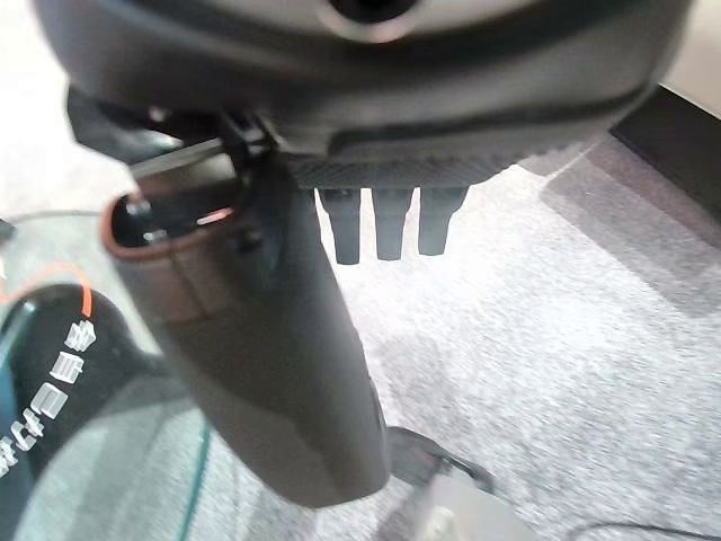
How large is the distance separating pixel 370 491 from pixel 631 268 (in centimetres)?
66.3

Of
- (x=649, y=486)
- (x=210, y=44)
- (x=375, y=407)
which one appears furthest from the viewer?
(x=649, y=486)

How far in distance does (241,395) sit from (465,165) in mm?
61

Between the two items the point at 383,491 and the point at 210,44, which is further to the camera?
the point at 383,491

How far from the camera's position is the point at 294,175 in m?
0.07

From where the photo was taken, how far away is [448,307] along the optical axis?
0.62 meters

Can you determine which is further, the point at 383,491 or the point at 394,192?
the point at 383,491

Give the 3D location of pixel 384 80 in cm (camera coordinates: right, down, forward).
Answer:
(0.3, -2.7, 4.5)

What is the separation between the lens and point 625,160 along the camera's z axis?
2.126 feet

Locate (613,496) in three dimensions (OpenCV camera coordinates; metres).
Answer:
(0.353, 0.296, 0.467)

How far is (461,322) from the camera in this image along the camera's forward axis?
0.60m

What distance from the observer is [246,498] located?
1.833ft

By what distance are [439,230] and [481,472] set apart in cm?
51.8

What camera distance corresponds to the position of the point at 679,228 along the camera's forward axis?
1.879 feet

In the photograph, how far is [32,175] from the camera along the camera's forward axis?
3.366 ft

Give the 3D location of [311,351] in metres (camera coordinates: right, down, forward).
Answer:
(-0.009, 0.013, 0.064)

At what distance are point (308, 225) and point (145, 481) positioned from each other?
639 mm

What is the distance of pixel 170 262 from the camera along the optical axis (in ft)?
0.17

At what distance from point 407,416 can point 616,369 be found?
32.9 centimetres

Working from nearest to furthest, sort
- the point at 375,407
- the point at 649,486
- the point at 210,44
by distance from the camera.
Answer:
the point at 210,44 < the point at 375,407 < the point at 649,486

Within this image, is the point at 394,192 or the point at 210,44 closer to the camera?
the point at 210,44

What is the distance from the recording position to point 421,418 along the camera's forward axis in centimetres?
55.8
